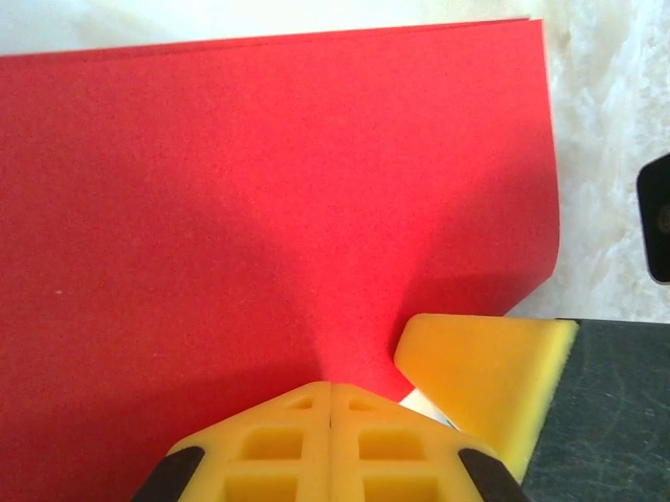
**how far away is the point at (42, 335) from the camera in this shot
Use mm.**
65 mm

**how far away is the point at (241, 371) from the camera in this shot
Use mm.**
82 mm

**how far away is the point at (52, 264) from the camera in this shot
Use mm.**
64 mm

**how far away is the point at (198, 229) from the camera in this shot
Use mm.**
74 mm

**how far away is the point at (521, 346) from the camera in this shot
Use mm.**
80 mm

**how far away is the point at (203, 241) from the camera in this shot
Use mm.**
75 mm

